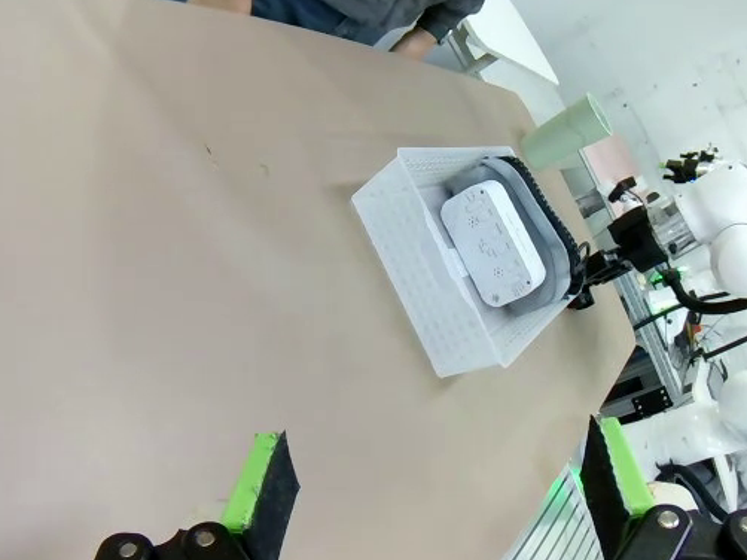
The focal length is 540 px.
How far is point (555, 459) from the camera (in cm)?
60.6
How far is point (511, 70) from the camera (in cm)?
165.6
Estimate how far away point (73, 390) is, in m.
0.255
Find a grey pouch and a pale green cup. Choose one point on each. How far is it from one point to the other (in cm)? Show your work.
Grey pouch: at (545, 286), depth ≈ 62.3 cm
Pale green cup: at (569, 133), depth ≈ 91.5 cm
Gap in the image plane ≈ 30.0 cm
Depth gap = 91.5 − 62.3 = 29.2 cm
Total distance = √(gap in the image plane² + depth gap²) = √(30.0² + 29.2²) = 41.9 cm
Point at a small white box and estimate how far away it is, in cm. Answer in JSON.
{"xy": [494, 245], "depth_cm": 59.2}
